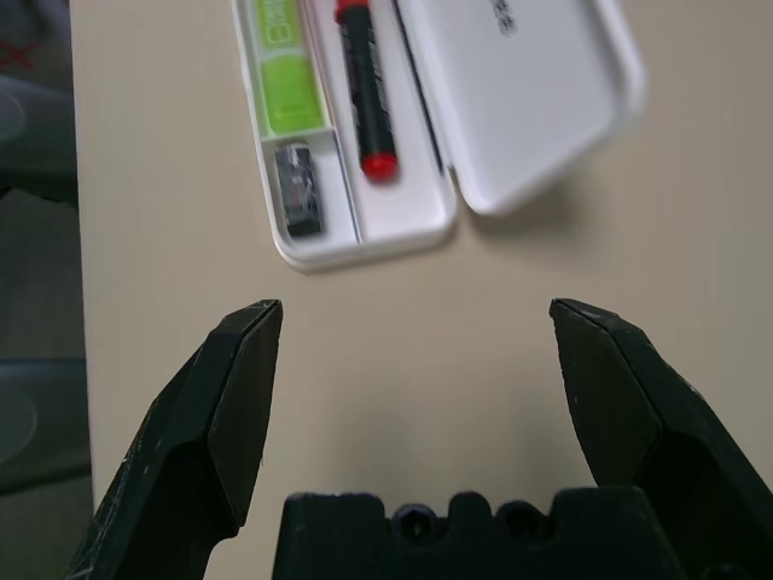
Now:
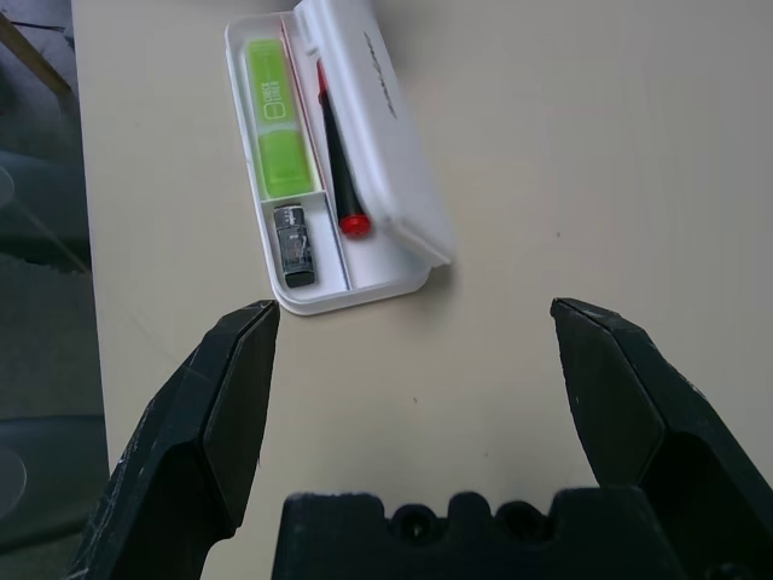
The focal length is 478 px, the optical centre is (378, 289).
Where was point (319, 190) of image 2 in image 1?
[328, 126]
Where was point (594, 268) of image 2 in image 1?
[641, 225]
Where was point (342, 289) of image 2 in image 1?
[351, 241]
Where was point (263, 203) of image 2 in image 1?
[264, 141]
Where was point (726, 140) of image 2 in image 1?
out of view
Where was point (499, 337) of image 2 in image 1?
[526, 300]
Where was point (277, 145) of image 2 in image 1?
[281, 74]
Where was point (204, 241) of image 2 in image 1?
[199, 183]
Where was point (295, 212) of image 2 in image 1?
[299, 152]
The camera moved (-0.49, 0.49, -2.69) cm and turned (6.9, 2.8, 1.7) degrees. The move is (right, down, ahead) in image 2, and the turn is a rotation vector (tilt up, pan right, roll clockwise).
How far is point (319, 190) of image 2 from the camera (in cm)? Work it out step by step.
In image 1: (328, 126)
Lens distortion: small
Without the rotation = (328, 126) rotated by (-6.9, -2.8, -1.7) degrees = (302, 189)
Shift in x = 302 - 319 = -17 px
Pixels from centre = 302 - 378 = -76 px
Depth = (focal length * move right - pixels from centre * move ahead) / shift = (478 * (-0.49) - (-76) * (-2.69)) / (-17) = (-234.22 - 204.44) / (-17) = -438.66 / (-17) = 25.8 cm
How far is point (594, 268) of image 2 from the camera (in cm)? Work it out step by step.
In image 1: (641, 225)
Lens distortion: small
Without the rotation = (641, 225) rotated by (-6.9, -2.8, -1.7) degrees = (608, 277)
Shift in x = 608 - 594 = 14 px
Pixels from centre = 608 - 378 = 230 px
Depth = (focal length * move right - pixels from centre * move ahead) / shift = (478 * (-0.49) - 230 * (-2.69)) / 14 = (-234.22 - (-618.7)) / 14 = 384.48 / 14 = 27.5 cm
